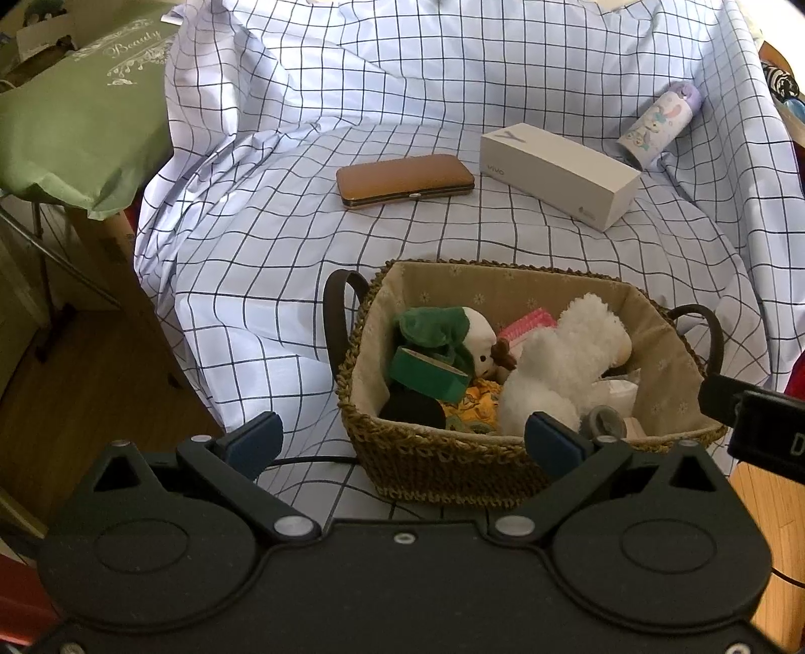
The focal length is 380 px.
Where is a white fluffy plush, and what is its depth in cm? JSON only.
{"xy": [559, 362], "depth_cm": 19.4}
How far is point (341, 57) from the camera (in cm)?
46.3
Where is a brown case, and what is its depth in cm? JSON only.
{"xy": [405, 179], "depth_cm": 38.6}
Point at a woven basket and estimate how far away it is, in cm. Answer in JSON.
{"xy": [428, 468], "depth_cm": 16.9}
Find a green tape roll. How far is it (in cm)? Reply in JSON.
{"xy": [428, 375], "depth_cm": 20.3}
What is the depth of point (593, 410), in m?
0.194
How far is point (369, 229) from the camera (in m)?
0.347
